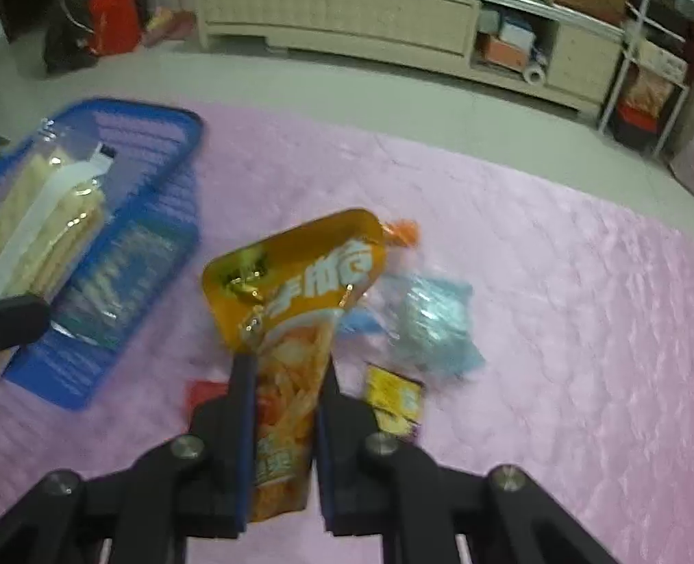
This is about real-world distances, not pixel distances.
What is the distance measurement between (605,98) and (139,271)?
1.756 metres

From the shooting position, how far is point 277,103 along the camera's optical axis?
132.6 centimetres

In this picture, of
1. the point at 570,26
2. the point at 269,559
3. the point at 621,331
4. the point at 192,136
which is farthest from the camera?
the point at 570,26

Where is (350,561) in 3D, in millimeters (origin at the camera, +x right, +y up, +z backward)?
(10, -191, -242)

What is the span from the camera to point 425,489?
7.0 cm

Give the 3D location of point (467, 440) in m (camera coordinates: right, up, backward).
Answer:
(0.096, -0.122, -0.300)

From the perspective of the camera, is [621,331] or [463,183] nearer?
[621,331]

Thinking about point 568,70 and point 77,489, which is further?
point 568,70

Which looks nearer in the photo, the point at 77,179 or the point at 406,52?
the point at 77,179

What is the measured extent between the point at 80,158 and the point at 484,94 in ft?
5.368

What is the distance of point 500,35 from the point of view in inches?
51.18

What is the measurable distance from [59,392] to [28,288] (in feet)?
0.632

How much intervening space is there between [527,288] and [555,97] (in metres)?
1.427

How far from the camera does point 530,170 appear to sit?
1222 millimetres

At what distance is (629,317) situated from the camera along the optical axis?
37.6 cm

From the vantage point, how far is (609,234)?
1.457 feet

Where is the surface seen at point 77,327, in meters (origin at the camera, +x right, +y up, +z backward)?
(-0.182, -0.034, -0.243)

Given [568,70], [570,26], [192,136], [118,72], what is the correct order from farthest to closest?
[118,72]
[568,70]
[570,26]
[192,136]

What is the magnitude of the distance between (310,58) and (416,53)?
43.8cm

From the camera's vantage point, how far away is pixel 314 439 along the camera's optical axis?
0.098m

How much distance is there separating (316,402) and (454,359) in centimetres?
23.5

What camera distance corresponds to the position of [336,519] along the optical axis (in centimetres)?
7.1

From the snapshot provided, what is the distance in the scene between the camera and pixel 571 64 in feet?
4.215
